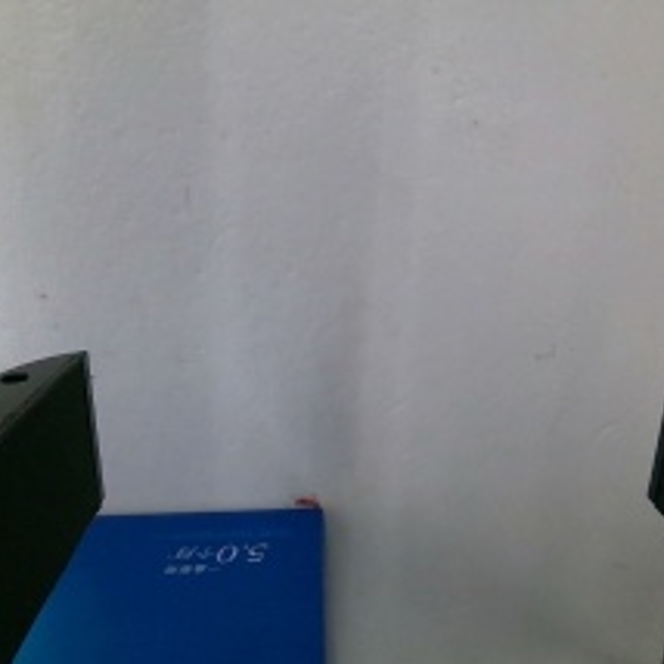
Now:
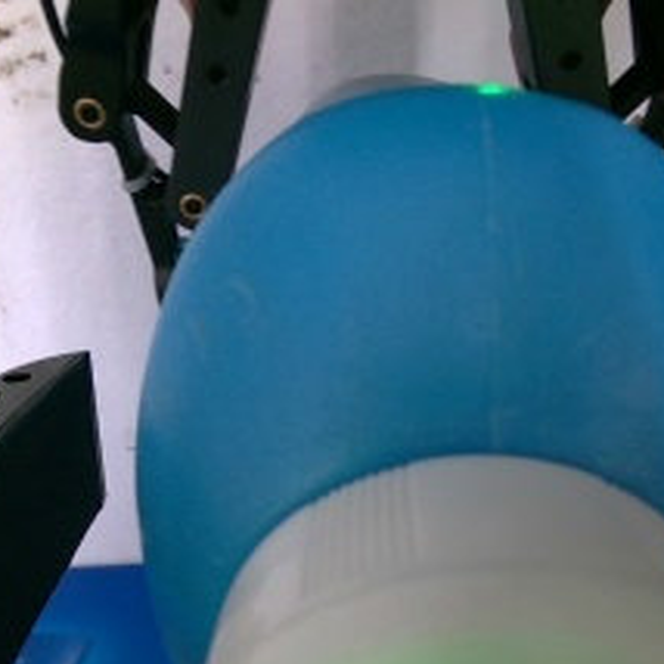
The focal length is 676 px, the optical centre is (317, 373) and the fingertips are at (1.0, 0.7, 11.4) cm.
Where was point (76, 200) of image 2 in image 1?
[37, 66]
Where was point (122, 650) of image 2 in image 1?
[83, 600]
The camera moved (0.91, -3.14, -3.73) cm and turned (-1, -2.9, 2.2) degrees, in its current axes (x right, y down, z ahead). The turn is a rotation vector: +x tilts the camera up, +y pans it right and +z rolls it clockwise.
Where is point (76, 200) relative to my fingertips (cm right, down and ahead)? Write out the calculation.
Same point in image 1: (37, 66)
Lens distortion: small
With the camera's turn undone = (37, 66) rotated by (1, 2.9, -2.2) degrees = (63, 68)
Shift in y = 68 − 200 = -132 px
Pixels from centre = 68 − 373 = -305 px
Depth = (focal length × move down − pixels from centre × move ahead) ÷ shift = (676 × (-3.14) − (-305) × (-3.73)) ÷ (-132) = (-2122.64 − 1137.65) ÷ (-132) = -3260.29 ÷ (-132) = 24.7 cm
Right of the camera = (x − centre x) × depth ÷ focal length = (76 − 317) × 24.7 ÷ 676 = -8.8 cm
Down from the camera = (y − centre y) × depth ÷ focal length = (200 − 373) × 24.7 ÷ 676 = -6.3 cm
From the fingertips = (right, down, depth) − fingertips = (-8.8, -6.3, 24.7) − (1.0, 0.7, 11.4) = (-9.8, -7.0, 13.3) cm
Between the fingers? no
